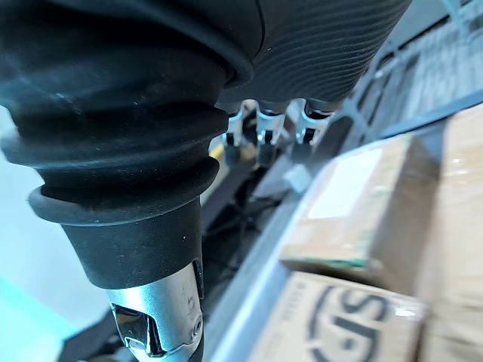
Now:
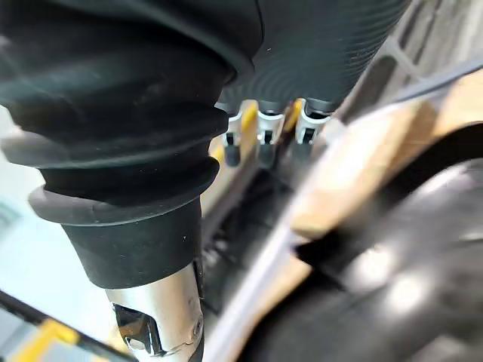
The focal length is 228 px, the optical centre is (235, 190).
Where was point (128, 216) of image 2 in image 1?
on the gripper
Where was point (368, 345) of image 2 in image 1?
out of view
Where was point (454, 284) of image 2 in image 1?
out of view
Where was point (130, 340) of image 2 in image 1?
on the gripper
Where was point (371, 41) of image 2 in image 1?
on the gripper
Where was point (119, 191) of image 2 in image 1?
on the gripper
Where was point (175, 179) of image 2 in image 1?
on the gripper
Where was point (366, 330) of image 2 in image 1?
out of view
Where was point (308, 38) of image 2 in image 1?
on the gripper
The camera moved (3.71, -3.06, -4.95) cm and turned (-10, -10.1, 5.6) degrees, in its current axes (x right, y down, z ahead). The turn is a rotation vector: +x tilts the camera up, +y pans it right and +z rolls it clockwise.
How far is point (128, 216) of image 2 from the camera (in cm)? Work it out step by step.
In image 1: it moves with the camera, so can't triangulate
Depth by eye ≈ 5.5 cm
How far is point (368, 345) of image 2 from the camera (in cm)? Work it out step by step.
In image 1: out of view, so can't triangulate
Depth by eye ≈ 14.3 cm
